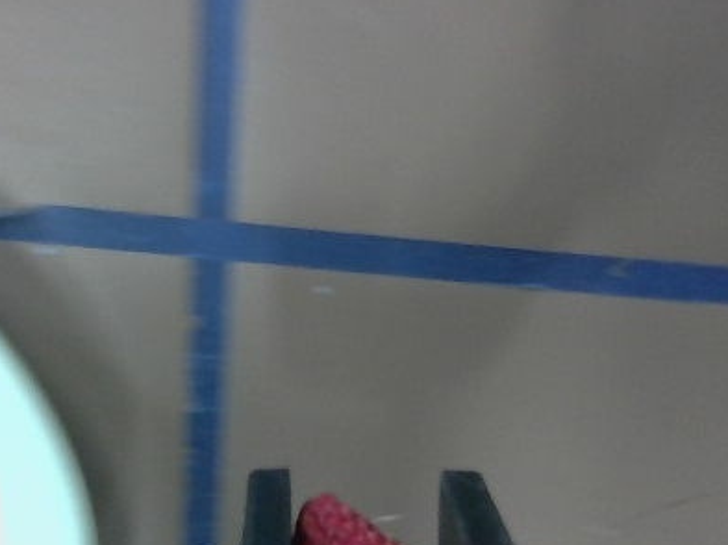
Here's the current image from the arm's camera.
Please tell me the depth of the spot at x=338, y=147 as seen from the camera.
a. 18.8cm b. 40.0cm
a.
Guess how far the spot at x=508, y=73 is from the lens.
a. 18.7cm b. 9.8cm
a.
how far is it the spot at x=704, y=432 to the spot at x=338, y=147
a. 11.0cm b. 5.4cm
a.
